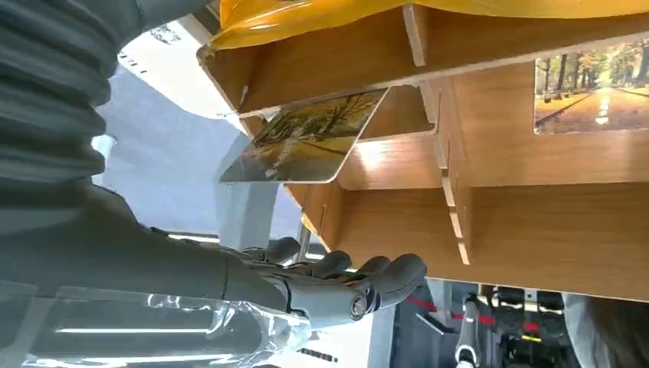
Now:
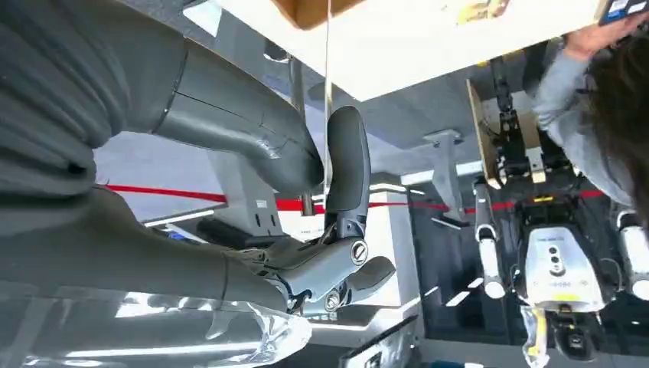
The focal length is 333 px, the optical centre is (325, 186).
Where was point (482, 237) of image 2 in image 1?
[462, 358]
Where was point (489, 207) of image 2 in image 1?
[475, 328]
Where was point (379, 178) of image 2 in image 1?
hidden
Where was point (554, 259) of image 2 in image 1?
out of view
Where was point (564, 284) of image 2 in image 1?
out of view
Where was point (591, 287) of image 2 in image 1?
out of view
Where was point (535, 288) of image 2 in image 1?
out of view
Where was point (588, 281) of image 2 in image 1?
out of view
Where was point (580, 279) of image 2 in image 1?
out of view
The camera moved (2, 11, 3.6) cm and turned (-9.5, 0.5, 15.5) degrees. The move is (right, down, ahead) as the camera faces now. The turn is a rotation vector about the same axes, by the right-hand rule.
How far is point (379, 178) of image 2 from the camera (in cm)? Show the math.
In image 1: hidden, so can't triangulate
Depth ≈ 568.3 cm
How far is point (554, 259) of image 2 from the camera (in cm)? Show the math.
In image 1: out of view, so can't triangulate
Depth ≈ 152.8 cm
